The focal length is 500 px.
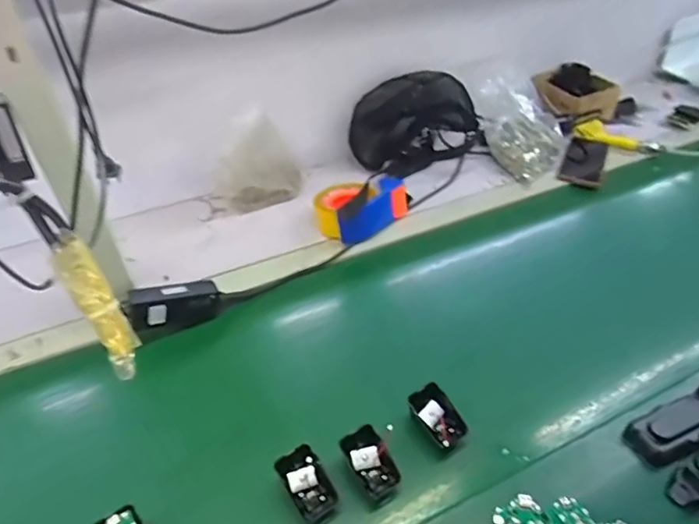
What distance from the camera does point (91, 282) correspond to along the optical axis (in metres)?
0.242

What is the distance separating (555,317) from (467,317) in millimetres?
234

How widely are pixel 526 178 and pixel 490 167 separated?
0.075 meters

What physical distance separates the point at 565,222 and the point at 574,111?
0.241 meters

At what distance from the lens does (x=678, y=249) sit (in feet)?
3.473

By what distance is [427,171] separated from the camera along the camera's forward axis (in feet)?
3.246

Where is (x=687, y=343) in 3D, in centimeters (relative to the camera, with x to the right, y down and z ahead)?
(83.2, 20.0, 122.7)

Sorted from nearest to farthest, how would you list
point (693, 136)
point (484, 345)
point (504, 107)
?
point (504, 107) → point (693, 136) → point (484, 345)

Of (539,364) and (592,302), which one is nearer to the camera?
(592,302)

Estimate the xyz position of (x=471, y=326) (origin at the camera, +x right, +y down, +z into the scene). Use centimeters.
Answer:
(31.8, 16.7, 131.0)

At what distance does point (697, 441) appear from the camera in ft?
1.793

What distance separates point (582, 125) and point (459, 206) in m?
0.398

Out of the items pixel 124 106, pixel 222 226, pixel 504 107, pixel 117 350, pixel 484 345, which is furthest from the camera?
pixel 484 345

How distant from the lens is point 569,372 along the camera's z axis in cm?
137.7

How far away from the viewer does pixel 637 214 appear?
101.4 cm

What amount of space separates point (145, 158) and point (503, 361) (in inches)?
41.58

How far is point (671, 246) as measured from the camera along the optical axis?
1063mm

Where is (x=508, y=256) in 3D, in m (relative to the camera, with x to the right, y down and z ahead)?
(0.366, -0.014, 1.158)

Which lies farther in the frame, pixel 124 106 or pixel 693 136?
pixel 693 136

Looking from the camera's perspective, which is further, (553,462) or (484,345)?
(484,345)

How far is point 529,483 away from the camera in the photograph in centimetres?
55.3

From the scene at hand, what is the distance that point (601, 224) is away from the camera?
3.455 feet

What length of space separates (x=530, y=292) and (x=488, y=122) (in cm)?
44.5
